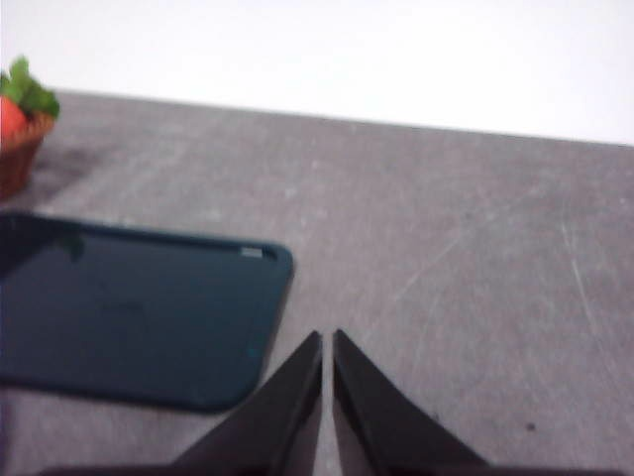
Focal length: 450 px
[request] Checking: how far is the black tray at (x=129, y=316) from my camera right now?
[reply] The black tray at (x=129, y=316) sits about 30.0 centimetres away.
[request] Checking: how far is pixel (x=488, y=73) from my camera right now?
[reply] Pixel (x=488, y=73) sits about 63.8 centimetres away.
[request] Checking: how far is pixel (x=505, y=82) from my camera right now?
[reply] Pixel (x=505, y=82) sits about 64.2 centimetres away.
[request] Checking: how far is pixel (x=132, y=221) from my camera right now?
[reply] Pixel (x=132, y=221) sits about 40.1 centimetres away.
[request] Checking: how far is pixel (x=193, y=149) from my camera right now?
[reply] Pixel (x=193, y=149) sits about 55.4 centimetres away.
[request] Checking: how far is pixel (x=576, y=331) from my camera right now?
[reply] Pixel (x=576, y=331) sits about 32.0 centimetres away.
